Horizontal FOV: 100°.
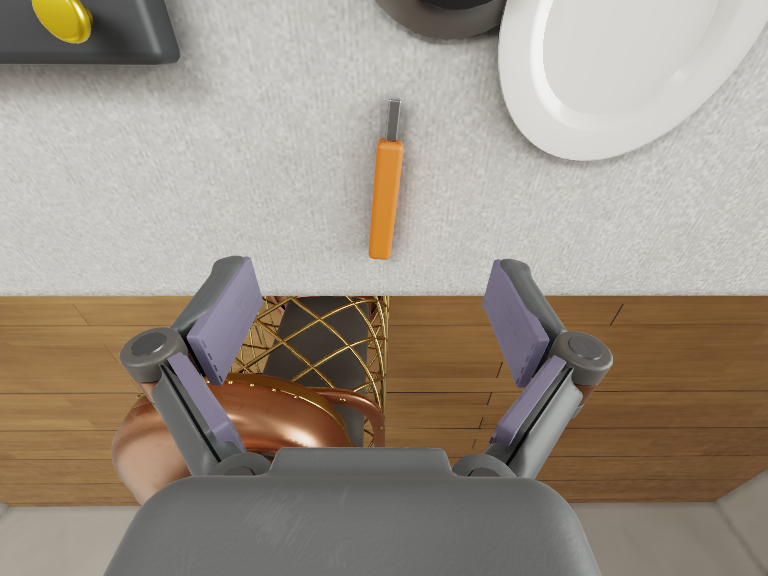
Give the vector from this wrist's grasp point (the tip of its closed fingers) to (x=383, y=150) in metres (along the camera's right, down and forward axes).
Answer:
(0.004, -0.106, 0.120)

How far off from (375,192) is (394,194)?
1.7cm

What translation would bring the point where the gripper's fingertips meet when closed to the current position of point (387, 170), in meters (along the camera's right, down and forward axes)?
(0.008, -0.094, 0.129)

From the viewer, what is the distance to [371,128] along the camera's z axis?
0.266 meters

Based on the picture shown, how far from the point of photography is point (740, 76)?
24.6cm

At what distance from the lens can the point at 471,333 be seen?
1.523 metres

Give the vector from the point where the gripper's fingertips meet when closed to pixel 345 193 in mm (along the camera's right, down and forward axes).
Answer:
(-31, -85, 164)

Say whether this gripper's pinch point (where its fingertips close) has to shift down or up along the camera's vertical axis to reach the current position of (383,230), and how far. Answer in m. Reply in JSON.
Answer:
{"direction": "up", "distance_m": 0.050}

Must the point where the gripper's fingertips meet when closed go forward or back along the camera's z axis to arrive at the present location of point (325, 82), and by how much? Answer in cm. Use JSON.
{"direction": "forward", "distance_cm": 11.0}

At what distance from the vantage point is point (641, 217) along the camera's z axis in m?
0.317

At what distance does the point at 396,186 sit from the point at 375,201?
22mm

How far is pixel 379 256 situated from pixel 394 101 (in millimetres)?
133

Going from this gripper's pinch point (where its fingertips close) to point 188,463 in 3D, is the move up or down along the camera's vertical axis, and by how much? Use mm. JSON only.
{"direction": "down", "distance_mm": 44}

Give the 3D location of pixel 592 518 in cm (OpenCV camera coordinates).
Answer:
(176.7, 195.4, 273.1)

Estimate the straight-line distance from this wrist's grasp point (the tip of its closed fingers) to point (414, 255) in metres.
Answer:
0.211

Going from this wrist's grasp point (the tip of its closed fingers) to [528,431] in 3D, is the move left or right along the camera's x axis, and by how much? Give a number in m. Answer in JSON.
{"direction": "right", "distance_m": 0.037}

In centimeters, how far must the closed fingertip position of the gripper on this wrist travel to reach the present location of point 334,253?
21.2

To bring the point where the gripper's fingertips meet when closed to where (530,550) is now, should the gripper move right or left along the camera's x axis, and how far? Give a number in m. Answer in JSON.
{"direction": "right", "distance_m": 0.025}

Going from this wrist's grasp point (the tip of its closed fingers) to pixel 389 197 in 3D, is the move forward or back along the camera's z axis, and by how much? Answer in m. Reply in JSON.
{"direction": "forward", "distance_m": 0.144}

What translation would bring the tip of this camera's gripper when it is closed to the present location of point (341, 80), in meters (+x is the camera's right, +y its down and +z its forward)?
(-0.028, -0.155, 0.110)
